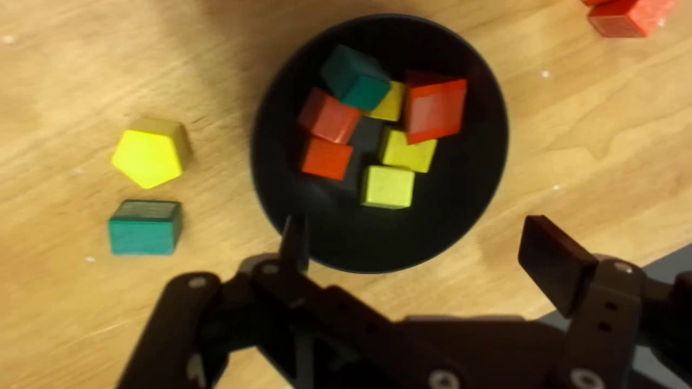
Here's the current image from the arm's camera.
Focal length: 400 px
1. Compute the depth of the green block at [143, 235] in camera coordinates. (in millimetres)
271 millimetres
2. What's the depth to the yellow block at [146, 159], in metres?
0.249 metres
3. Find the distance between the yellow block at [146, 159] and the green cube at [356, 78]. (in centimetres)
14.0 centimetres
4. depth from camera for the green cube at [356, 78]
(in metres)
0.245 metres
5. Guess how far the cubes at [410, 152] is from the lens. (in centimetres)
29.6 centimetres
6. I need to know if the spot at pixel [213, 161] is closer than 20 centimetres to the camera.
No
